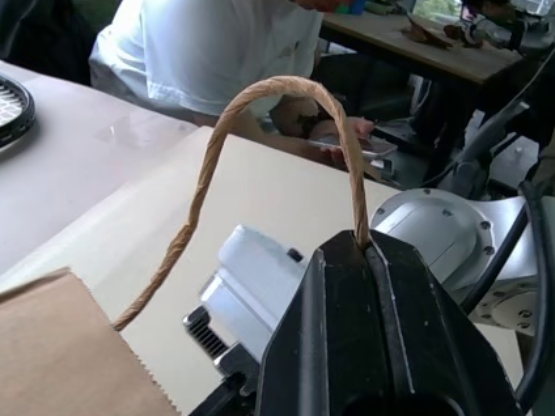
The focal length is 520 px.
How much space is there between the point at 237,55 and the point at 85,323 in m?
0.757

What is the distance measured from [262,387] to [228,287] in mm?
106

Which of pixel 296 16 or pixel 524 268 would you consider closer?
pixel 524 268

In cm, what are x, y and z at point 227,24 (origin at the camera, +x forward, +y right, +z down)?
(82.4, -7.7, -28.7)

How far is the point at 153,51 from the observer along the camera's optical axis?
2.831 feet

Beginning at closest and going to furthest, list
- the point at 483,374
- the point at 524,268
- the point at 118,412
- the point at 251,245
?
the point at 483,374 → the point at 118,412 → the point at 251,245 → the point at 524,268

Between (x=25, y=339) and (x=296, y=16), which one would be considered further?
(x=296, y=16)

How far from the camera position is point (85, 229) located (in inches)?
17.56

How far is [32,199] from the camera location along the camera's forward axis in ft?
1.529

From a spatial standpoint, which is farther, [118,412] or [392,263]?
[118,412]

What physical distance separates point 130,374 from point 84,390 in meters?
0.012

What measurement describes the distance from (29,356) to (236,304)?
6.0 cm

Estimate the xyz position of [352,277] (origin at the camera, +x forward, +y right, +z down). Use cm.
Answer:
(7.6, 1.1, 1.0)

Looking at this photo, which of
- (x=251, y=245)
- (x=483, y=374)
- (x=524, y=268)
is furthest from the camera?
(x=524, y=268)

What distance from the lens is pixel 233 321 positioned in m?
0.169

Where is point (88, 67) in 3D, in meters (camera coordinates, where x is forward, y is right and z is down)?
(1.007, -0.352, -0.264)

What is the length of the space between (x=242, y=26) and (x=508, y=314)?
707 mm

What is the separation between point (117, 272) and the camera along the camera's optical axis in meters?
0.407

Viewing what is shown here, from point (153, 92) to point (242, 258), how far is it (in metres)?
0.765

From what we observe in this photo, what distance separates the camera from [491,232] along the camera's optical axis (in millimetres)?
236

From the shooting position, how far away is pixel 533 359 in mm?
166

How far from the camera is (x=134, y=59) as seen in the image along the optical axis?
2.972 feet

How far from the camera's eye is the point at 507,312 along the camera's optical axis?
240mm
